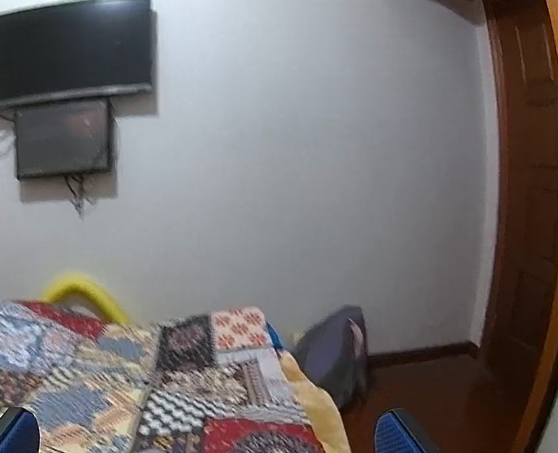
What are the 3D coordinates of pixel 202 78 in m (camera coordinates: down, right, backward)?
(-0.618, -0.287, -1.580)

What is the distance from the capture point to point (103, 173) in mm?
1507

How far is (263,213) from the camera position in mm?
1707

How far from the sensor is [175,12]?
4.980ft

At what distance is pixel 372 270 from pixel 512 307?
0.789 metres

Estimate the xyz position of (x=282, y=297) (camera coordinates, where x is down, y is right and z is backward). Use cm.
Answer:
(30.8, 1.6, -177.3)

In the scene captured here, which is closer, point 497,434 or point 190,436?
point 190,436

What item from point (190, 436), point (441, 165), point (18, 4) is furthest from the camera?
point (441, 165)

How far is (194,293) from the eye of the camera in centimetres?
165.9

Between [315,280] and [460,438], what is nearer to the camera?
[460,438]

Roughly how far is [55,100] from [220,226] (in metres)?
0.852

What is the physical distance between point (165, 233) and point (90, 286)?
378 millimetres

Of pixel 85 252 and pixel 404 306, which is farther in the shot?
pixel 404 306

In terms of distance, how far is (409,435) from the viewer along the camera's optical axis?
9.7 centimetres

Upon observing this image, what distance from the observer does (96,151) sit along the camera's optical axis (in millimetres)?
1425

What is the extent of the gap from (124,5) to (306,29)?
0.776 m

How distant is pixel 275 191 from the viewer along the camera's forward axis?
1711 millimetres

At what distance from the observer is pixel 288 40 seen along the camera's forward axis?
166.4 cm

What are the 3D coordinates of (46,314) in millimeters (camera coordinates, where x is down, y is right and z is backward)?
(197, -552, -842)

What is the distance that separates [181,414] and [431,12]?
2195mm

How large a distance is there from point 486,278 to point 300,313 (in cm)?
110.6

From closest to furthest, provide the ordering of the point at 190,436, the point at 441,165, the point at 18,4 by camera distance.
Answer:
the point at 190,436, the point at 18,4, the point at 441,165

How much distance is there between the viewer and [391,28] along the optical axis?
1.799 m
